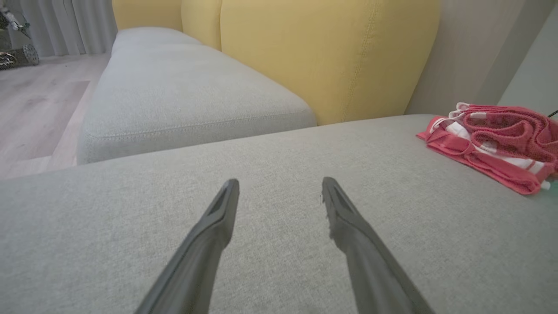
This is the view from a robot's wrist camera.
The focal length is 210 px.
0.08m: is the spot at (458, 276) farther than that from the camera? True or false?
true
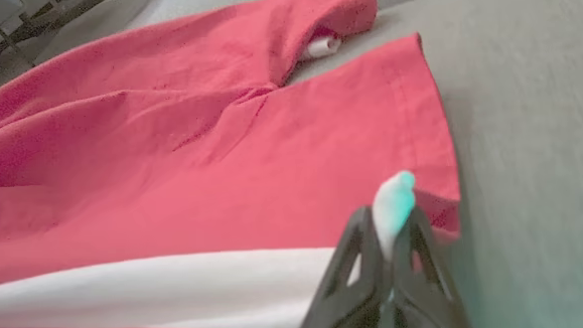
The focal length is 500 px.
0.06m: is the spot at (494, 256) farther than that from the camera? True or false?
true
